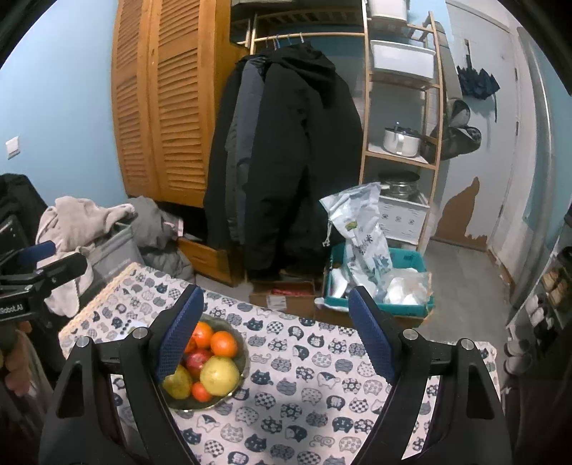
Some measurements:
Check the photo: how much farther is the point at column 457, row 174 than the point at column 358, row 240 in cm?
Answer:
54.0 cm
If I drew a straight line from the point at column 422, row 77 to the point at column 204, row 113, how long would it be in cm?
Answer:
77.4 cm
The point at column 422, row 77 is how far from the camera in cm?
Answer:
47.7 cm
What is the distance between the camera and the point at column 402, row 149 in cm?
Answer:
66.1 cm
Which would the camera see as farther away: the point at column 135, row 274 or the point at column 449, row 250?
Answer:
the point at column 449, row 250
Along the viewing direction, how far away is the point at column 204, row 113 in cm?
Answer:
67.5 cm
